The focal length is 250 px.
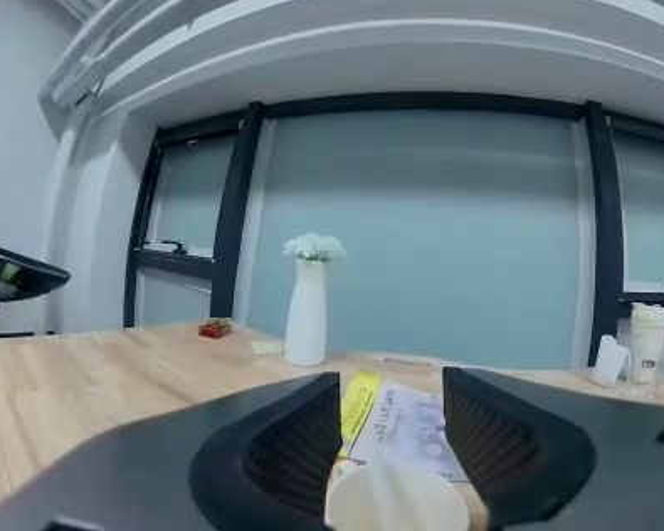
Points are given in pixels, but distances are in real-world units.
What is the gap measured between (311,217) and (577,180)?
1.176m

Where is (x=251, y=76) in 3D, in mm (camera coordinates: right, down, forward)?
(-410, -843, 993)

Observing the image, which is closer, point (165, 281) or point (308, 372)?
point (308, 372)

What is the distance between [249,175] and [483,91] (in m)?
1.175

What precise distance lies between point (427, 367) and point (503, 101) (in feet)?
3.573

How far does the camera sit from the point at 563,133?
709mm

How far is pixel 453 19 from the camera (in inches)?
24.41

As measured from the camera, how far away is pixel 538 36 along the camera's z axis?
482 millimetres

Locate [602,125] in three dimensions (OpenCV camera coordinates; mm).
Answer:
(1086, -574, 569)

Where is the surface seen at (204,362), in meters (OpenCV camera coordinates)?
(-0.275, 0.204, 0.524)

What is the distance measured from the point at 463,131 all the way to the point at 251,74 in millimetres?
991

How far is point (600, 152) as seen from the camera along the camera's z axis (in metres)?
0.583

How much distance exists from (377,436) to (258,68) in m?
1.307

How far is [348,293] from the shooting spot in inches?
41.32

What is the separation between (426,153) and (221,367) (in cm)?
101.7

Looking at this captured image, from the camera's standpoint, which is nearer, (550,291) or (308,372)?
(308,372)

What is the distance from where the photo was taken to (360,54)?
77.2 centimetres

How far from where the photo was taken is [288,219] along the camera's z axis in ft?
3.885

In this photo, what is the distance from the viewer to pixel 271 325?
1.195 metres

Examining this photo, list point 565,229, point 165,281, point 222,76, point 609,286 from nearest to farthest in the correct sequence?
point 609,286
point 565,229
point 222,76
point 165,281

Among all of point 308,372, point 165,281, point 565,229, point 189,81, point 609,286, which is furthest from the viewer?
point 165,281

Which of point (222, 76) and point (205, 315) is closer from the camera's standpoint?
point (222, 76)

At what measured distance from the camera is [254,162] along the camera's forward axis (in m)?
1.267
